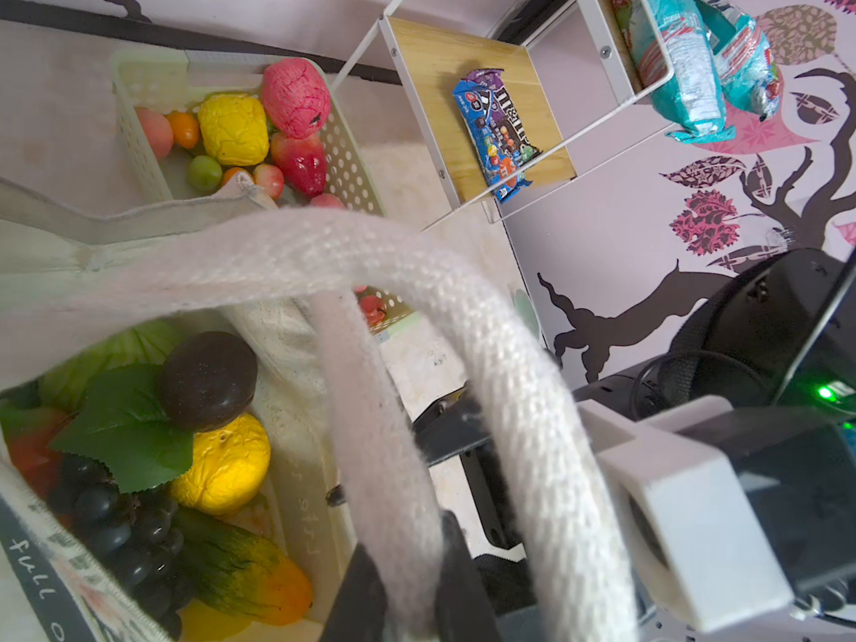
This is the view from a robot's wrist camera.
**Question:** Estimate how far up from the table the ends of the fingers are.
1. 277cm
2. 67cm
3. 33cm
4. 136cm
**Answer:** 3. 33cm

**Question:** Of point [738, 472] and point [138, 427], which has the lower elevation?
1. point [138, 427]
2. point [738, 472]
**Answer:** 1. point [138, 427]

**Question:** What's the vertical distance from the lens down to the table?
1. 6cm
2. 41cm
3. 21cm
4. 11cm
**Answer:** 2. 41cm

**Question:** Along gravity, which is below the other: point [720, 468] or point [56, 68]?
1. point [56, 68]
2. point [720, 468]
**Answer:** 1. point [56, 68]

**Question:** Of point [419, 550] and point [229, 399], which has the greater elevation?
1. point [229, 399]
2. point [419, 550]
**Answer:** 2. point [419, 550]

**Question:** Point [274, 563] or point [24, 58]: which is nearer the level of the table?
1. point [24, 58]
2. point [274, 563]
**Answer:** 1. point [24, 58]

